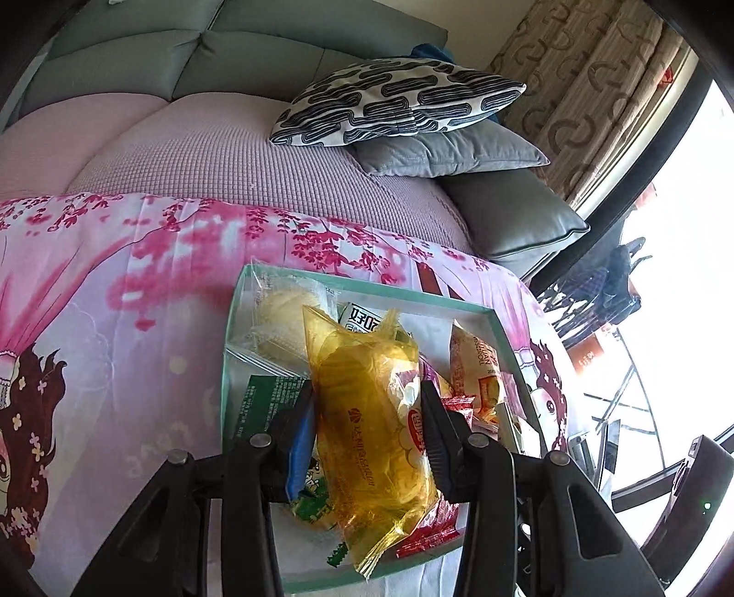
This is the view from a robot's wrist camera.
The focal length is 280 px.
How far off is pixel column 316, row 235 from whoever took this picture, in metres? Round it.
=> 0.30 m
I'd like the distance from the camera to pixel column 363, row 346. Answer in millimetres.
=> 104 mm
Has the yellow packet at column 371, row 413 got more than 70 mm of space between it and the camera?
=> yes
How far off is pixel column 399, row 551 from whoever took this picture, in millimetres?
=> 141 mm
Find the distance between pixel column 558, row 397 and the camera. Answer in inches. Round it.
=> 13 in
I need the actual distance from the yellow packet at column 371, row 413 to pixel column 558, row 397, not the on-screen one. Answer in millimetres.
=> 384 mm
